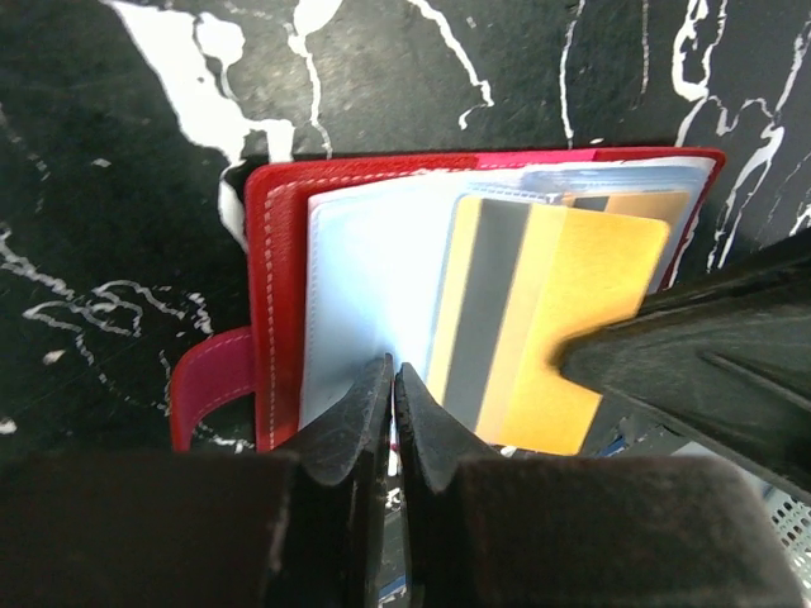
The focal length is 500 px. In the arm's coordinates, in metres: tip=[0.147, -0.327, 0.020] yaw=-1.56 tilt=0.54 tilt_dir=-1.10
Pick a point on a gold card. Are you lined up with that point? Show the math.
Gold card: at (570, 317)
Going straight down, the gripper lands at: (381, 358)
Gap right in the image ≈ 0.047 m
Gap up in the image ≈ 0.016 m
Image right, in the arm's axes = (cos(yaw), sin(yaw)) = (cos(-1.56), sin(-1.56)) = (0.011, -1.000)
Image up, in the arm's axes = (-sin(yaw), cos(yaw)) = (1.000, 0.011)
Move = gap right * image right + gap up * image up = 0.047 * (0.011, -1.000) + 0.016 * (1.000, 0.011) = (0.017, -0.047) m
Target = tip + move = (0.147, -0.327) + (0.017, -0.047) = (0.164, -0.374) m
Length of the move = sqrt(0.017^2 + (-0.047)^2) = 0.050 m
Lined up (within 0.02 m)? 0.050 >= 0.02, so no
